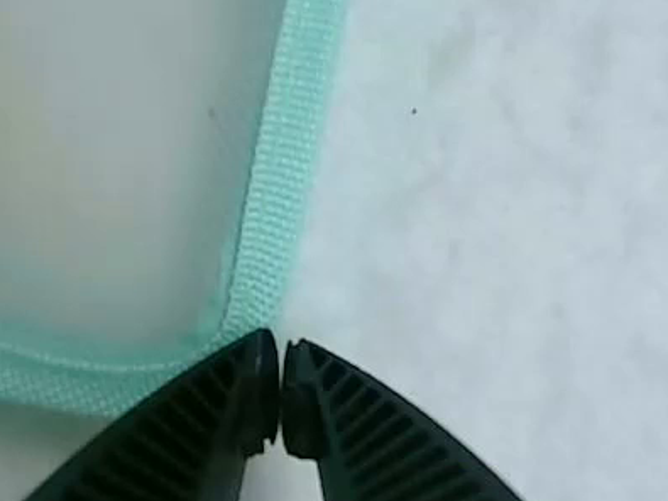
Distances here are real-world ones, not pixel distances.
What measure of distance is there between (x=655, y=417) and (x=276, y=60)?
10.8 cm

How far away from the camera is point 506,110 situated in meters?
0.17

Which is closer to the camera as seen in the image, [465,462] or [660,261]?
[465,462]

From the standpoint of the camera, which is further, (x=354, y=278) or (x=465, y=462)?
(x=354, y=278)

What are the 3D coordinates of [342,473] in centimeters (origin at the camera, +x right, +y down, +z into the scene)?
(0.1, 3.0, 10.3)

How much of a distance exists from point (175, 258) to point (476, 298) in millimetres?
64

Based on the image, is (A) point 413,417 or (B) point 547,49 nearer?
(A) point 413,417

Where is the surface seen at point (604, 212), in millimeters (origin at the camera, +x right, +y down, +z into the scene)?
(59, -8, 167)

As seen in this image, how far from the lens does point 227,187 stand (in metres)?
0.16

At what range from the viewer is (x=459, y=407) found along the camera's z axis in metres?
0.16

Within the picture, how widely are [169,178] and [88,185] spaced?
0.02 m

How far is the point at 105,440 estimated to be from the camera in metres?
0.11

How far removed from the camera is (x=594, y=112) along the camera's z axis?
17.0cm

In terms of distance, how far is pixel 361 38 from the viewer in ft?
0.56

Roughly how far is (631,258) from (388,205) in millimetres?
54

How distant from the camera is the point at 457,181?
0.17 metres

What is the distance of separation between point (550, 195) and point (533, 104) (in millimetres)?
21

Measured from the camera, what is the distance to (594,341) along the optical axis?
0.532 feet

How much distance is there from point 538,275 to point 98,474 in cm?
10.1

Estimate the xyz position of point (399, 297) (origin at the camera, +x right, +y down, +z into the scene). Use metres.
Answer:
(0.014, 0.010, 0.161)

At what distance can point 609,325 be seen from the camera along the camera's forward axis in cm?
16.3
